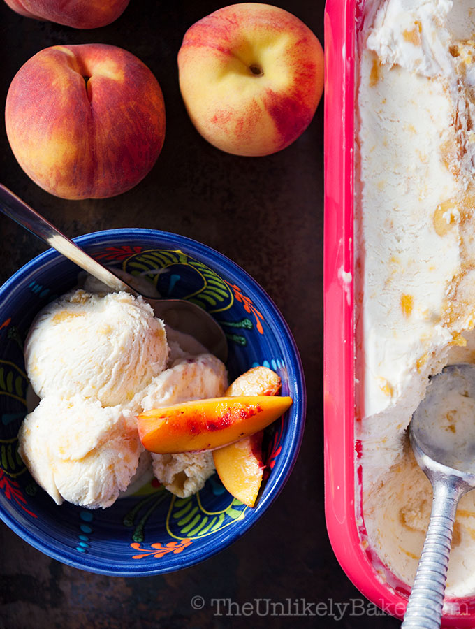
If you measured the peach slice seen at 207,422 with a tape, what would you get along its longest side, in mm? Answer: About 65 millimeters
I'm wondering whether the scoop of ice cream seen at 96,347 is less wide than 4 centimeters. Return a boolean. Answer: False
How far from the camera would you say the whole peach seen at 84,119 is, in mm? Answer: About 369 millimeters
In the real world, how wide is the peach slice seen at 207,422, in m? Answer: About 0.02 meters
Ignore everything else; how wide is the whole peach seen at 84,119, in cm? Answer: About 7 centimeters
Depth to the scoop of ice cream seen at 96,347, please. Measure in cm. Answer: About 37 centimeters
